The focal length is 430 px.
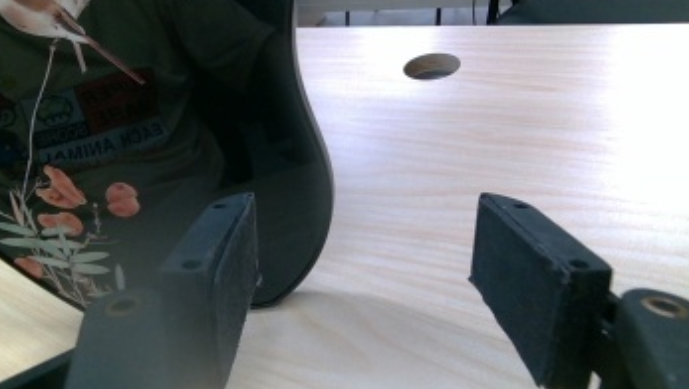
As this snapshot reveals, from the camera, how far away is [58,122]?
0.175 meters

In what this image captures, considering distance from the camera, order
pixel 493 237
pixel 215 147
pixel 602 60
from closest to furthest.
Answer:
pixel 493 237, pixel 215 147, pixel 602 60

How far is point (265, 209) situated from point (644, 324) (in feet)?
0.512

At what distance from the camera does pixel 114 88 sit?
168 mm

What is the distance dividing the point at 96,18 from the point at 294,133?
0.277ft

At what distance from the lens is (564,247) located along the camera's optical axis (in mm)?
78

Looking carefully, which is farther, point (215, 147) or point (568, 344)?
point (215, 147)

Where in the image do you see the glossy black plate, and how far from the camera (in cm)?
(106, 129), 17.7 cm

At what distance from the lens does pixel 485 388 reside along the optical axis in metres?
0.182

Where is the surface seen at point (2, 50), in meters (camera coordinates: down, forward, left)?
(-0.056, 0.161, 0.132)

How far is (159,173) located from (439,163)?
0.591ft

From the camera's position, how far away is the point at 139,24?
15.6 cm

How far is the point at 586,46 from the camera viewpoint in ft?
1.206

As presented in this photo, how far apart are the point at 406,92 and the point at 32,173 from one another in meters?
0.275

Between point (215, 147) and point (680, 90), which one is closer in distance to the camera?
point (215, 147)

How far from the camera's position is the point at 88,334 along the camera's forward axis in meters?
0.060

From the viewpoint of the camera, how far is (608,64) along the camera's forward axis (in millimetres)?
342

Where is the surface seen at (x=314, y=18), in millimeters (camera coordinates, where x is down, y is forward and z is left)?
(-861, 2113, 147)
